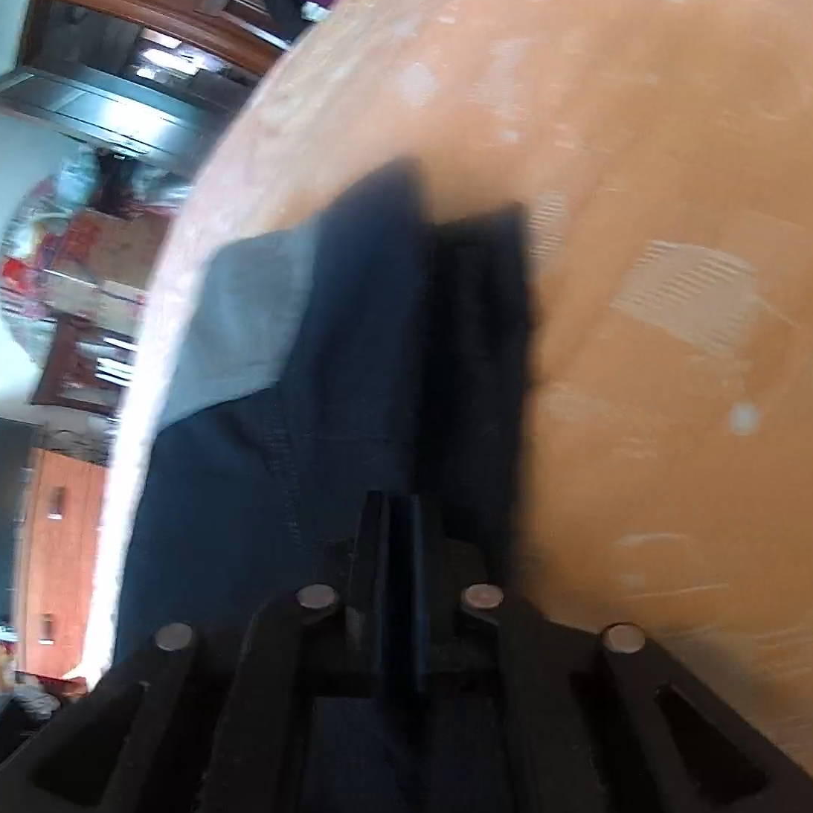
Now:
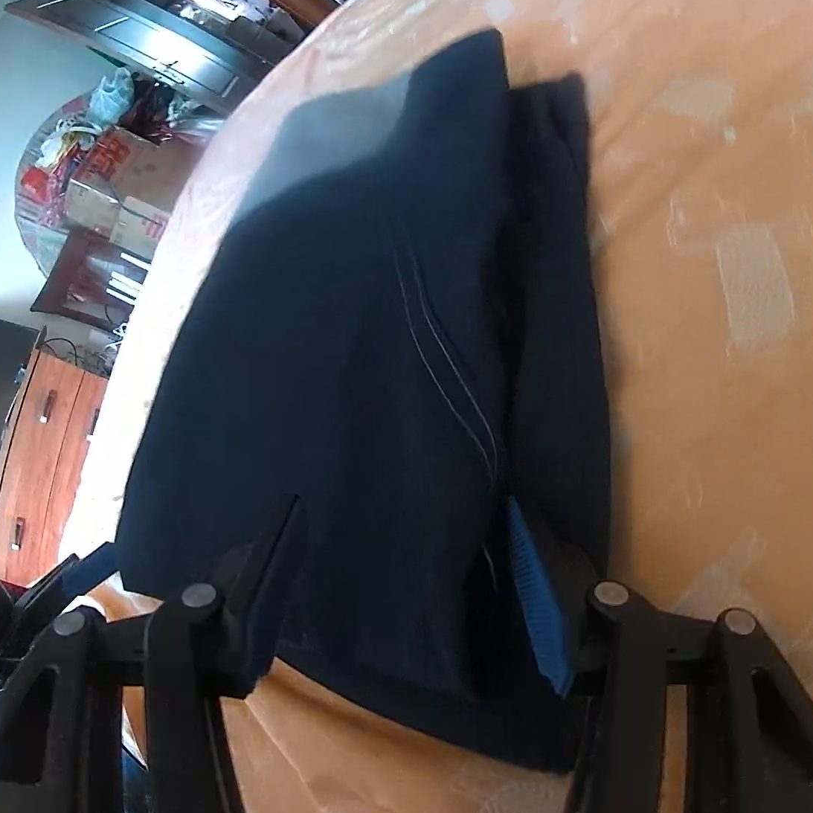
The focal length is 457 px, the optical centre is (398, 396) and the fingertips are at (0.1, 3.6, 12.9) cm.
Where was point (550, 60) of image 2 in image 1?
[481, 174]
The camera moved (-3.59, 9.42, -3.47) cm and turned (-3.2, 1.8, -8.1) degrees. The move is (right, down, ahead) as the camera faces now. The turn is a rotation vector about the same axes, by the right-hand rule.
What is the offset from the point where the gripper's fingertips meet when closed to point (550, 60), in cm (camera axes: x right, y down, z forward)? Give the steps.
In image 1: (481, 174)
Lens distortion: too large to triangulate
Depth by eye ≈ 18.5 cm
Right of the camera ≈ 8.1 cm
Down from the camera ≈ -17.9 cm
From the fingertips = (right, down, depth) - fingertips = (8.1, -17.9, 18.5) - (0.1, 3.6, 12.9) = (8.0, -21.5, 5.6) cm
Between the fingers? no
